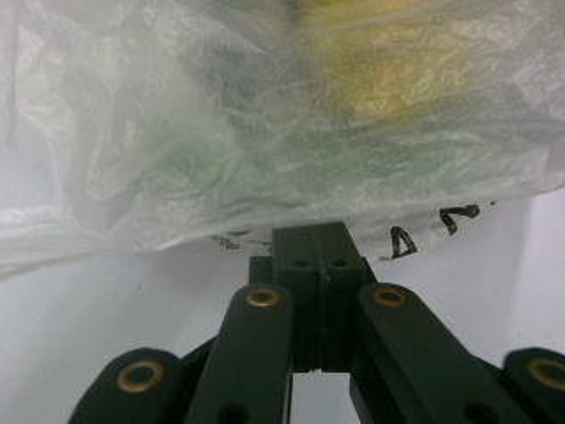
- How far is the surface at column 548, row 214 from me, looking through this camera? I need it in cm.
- 15.5 centimeters
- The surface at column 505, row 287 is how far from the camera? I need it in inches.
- 5.5 inches
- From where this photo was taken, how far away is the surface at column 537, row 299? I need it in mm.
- 139 millimeters
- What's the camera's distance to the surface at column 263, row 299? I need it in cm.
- 7.2 centimeters
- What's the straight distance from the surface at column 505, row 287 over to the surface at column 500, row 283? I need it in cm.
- 0.2 centimeters
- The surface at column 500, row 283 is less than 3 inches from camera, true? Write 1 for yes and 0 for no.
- 0
